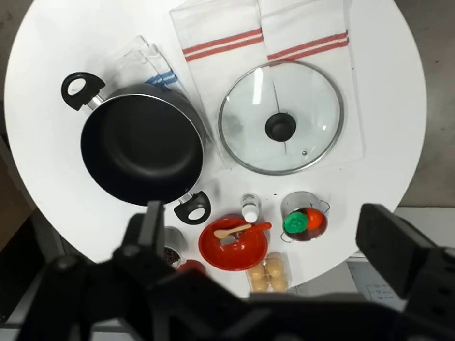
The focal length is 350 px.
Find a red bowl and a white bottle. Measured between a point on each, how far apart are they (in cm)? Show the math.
Red bowl: at (234, 249), depth ≈ 88.5 cm
White bottle: at (251, 208), depth ≈ 78.3 cm
Gap in the image plane ≈ 11.6 cm
Depth gap = 88.5 - 78.3 = 10.2 cm
Total distance = sqrt(gap in the image plane^2 + depth gap^2) = sqrt(11.6^2 + 10.2^2) = 15.4 cm
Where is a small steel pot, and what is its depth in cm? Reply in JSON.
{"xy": [301, 201], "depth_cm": 79.3}
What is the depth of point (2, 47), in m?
1.411
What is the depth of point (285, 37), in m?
0.646
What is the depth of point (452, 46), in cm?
128.5
